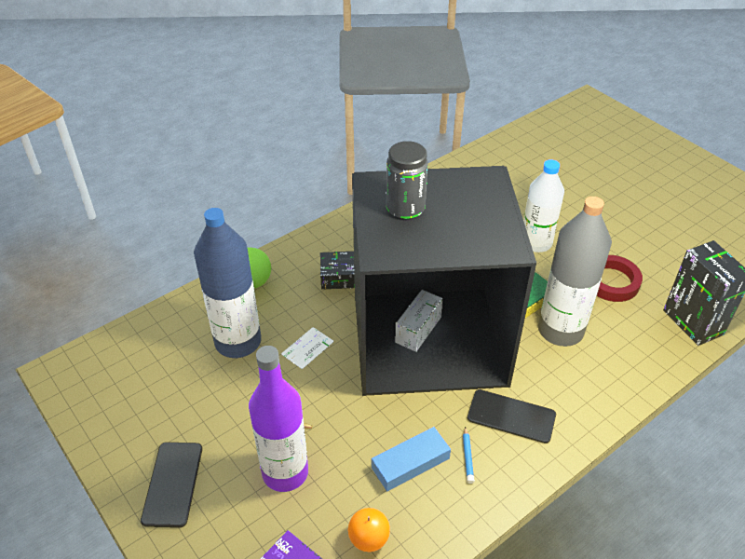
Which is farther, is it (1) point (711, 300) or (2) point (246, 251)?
(1) point (711, 300)

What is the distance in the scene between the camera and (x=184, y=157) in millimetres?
3080

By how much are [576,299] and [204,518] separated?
71.8 cm

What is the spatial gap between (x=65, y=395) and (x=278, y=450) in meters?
0.460

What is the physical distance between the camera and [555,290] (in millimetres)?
1371

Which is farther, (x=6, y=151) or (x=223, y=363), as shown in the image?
(x=6, y=151)

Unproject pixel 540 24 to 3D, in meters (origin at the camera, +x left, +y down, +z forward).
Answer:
(-0.826, -1.252, 3.834)

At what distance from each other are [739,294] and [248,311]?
86.9 cm

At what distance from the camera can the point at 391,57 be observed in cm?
272.6

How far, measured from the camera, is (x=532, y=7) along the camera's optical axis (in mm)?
3912

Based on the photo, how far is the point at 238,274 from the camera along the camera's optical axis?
1293 millimetres

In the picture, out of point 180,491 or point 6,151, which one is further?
point 6,151

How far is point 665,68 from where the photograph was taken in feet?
11.639

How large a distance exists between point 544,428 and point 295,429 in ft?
1.441

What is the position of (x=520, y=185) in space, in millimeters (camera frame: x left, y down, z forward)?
(-337, -214, 1781)

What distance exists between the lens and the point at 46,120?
8.132ft

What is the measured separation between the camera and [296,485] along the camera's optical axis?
4.071ft
